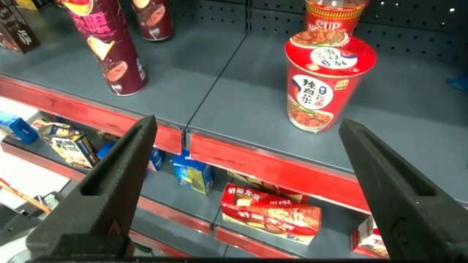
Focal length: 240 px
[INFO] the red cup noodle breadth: 94 millimeters
